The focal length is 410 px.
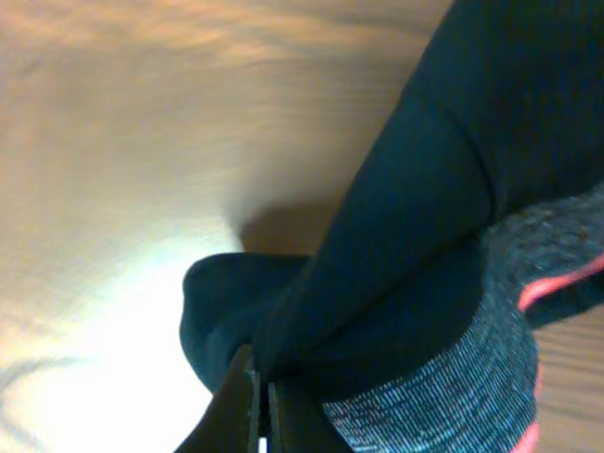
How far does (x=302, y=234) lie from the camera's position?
221mm

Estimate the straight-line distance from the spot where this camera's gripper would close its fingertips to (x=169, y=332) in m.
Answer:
0.15

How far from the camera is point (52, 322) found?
9.13 inches

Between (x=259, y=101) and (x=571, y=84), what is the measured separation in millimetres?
141

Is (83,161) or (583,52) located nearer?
(583,52)

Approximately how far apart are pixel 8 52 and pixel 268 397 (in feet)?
0.87

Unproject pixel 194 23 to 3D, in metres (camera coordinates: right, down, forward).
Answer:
(-0.060, -0.112, 0.220)

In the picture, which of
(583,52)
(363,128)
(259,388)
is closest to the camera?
(259,388)

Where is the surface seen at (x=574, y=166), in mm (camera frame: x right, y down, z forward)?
(114, -25, 183)

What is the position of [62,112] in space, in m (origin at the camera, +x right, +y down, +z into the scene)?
(-0.141, -0.067, 0.226)

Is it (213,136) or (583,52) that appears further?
(213,136)

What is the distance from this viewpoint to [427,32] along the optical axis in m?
0.21

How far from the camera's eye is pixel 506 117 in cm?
18.0

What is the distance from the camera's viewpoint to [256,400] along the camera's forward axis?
0.229 feet

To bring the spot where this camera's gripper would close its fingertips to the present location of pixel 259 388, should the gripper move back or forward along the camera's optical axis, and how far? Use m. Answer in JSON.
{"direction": "back", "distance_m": 0.019}

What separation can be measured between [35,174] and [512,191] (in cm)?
25.4

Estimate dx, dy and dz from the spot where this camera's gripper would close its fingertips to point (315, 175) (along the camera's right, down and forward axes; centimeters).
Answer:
(1.6, -6.2, 12.5)

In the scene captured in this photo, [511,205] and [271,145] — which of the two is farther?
[271,145]

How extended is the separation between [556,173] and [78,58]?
25.3 cm

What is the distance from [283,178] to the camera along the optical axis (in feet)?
0.72

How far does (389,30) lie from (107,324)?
0.738ft

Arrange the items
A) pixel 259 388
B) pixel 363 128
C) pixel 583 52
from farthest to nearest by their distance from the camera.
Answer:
1. pixel 363 128
2. pixel 583 52
3. pixel 259 388

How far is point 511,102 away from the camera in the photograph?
18.0cm

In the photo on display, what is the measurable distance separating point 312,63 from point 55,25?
0.502ft

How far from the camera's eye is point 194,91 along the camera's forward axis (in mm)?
221

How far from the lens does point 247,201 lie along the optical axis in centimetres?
22.2

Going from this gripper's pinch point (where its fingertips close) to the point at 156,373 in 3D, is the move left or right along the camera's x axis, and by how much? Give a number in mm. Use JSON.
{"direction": "left", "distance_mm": 75}
